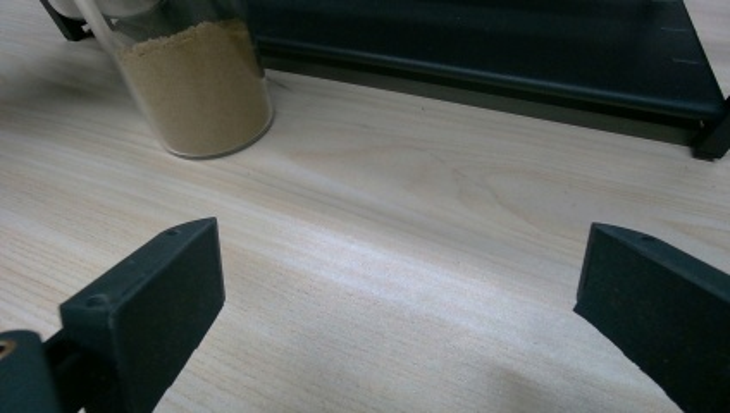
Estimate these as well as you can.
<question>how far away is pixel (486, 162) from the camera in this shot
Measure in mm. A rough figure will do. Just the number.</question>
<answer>227</answer>
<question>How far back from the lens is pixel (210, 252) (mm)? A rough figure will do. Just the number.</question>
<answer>85</answer>
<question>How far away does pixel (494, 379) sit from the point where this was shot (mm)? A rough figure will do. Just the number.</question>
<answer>148</answer>
